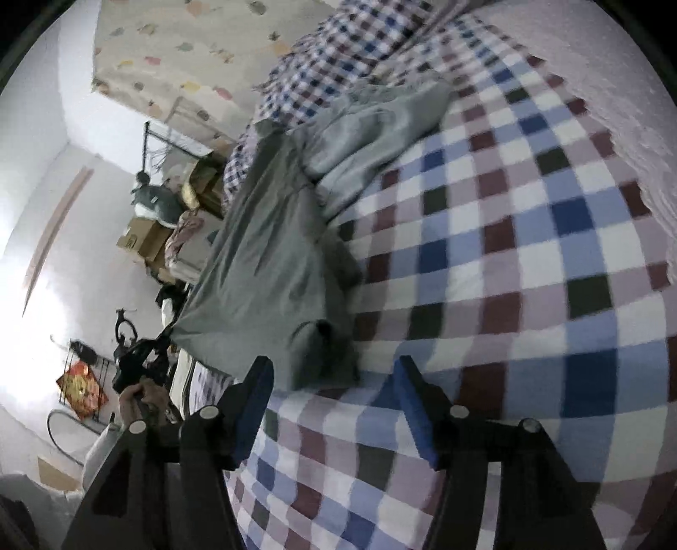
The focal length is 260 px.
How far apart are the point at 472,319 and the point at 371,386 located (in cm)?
6.7

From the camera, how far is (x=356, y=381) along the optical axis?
15.2 cm

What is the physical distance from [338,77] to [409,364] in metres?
0.720

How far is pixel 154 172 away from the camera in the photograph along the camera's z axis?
1434 mm

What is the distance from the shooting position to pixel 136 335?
4.047ft

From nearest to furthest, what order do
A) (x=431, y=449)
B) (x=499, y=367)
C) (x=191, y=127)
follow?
(x=431, y=449), (x=499, y=367), (x=191, y=127)

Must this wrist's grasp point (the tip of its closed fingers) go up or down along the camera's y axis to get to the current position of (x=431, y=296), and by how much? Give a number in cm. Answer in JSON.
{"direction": "up", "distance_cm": 3.4}

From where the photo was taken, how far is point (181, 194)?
146.3 centimetres

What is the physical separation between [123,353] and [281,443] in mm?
431

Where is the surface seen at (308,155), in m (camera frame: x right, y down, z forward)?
(-0.041, -0.222, 0.377)

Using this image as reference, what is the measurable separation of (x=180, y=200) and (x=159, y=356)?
56.25 inches

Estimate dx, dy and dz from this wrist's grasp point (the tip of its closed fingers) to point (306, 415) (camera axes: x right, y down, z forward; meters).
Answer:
(-0.020, 0.048, 0.035)

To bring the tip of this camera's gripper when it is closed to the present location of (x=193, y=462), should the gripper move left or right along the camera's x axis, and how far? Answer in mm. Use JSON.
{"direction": "left", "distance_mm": 39}

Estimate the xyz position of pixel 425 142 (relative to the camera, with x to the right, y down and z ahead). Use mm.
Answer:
(87, -143, 208)

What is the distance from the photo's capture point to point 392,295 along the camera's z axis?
0.585 ft

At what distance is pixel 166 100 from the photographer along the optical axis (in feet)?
3.376

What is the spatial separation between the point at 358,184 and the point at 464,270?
0.163 m

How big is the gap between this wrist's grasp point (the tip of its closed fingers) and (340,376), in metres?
0.037

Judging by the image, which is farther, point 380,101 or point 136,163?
point 136,163

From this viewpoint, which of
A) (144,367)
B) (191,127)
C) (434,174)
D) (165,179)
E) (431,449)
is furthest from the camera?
(165,179)

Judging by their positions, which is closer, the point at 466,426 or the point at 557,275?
the point at 466,426

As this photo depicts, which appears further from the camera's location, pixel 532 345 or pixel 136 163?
pixel 136 163

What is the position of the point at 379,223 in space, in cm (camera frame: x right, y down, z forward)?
(3.9, -6.0, 21.8)

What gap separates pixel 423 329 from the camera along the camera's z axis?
147 mm

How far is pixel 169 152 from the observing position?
1334mm

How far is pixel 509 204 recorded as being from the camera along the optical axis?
0.411ft

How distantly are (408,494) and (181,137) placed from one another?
194.2cm
